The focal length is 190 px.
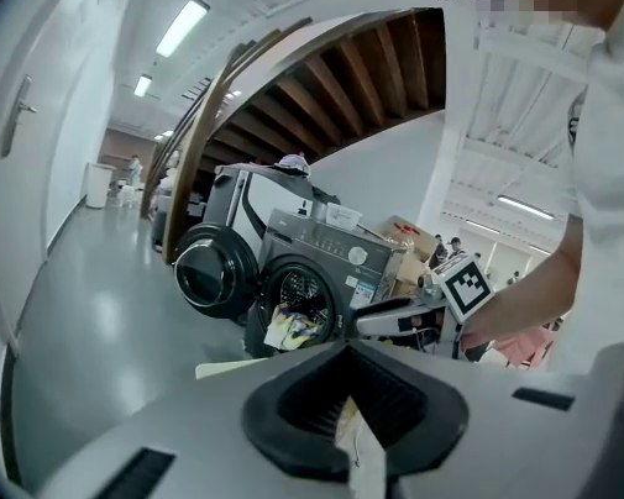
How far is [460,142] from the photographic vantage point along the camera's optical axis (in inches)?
68.38

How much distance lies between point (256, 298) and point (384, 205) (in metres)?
1.666

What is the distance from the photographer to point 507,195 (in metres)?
2.314

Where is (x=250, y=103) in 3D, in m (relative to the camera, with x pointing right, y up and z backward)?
(-0.558, 1.211, -1.312)

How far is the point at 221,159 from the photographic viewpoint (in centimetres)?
196.3

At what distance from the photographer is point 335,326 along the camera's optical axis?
2.280ft

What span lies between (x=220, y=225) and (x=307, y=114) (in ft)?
4.753

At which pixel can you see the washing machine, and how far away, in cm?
[323,261], 71.1 cm

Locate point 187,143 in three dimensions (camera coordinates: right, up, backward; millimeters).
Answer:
(-1222, 982, -1511)

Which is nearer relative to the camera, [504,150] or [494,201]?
[504,150]

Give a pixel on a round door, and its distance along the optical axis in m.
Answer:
[208, 276], 0.820 m

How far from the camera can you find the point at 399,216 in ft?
6.139

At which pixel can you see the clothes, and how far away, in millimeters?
[293,325], 824 millimeters

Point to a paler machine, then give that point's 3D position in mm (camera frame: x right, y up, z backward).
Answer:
(256, 192), at (-349, 352, -1126)

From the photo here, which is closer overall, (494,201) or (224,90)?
(224,90)

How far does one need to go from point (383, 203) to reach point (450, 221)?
3987mm

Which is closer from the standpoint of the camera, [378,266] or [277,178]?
[378,266]

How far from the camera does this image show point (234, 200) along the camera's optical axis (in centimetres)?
117.1

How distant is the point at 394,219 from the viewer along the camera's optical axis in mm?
1867

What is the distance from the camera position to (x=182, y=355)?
85.8 centimetres

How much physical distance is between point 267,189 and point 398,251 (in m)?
0.842
